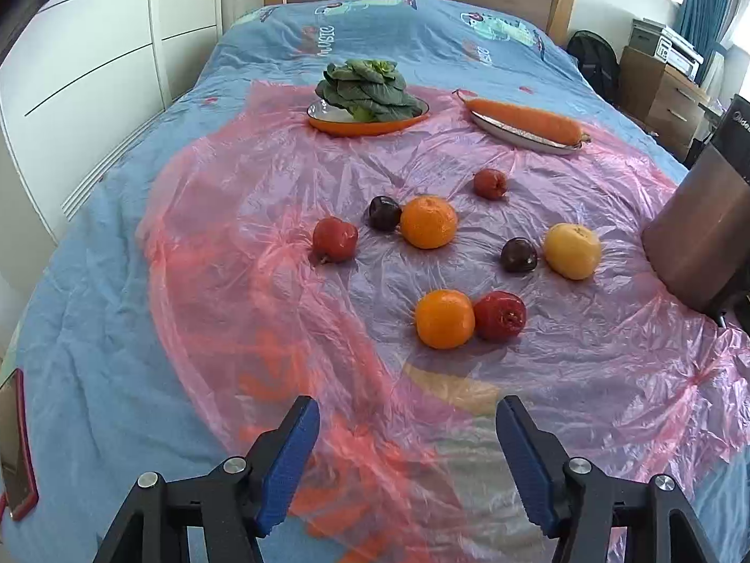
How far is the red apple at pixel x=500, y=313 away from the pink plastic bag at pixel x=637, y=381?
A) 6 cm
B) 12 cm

B

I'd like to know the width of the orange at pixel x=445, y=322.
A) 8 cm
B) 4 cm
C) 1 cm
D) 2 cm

B

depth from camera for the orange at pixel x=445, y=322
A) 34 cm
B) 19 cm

B

